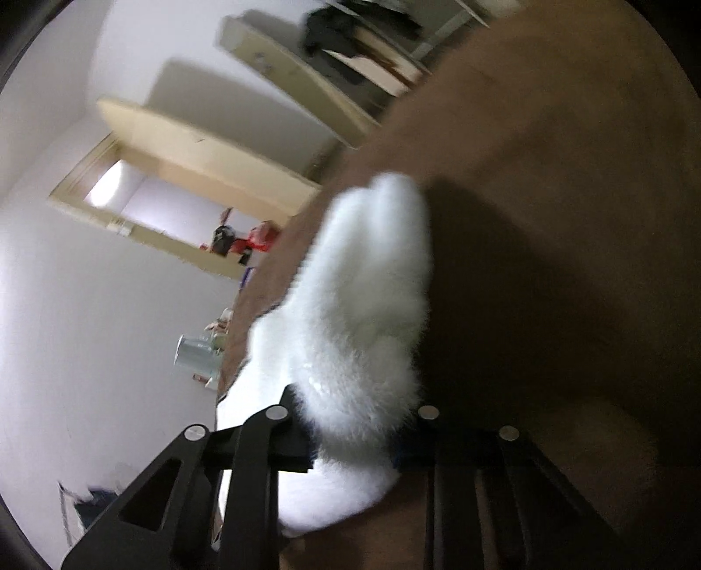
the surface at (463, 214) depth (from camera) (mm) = 149
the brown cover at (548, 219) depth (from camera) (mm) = 103
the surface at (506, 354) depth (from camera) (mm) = 104
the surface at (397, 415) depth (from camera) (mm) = 81
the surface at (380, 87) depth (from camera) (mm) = 1173
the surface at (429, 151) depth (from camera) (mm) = 199
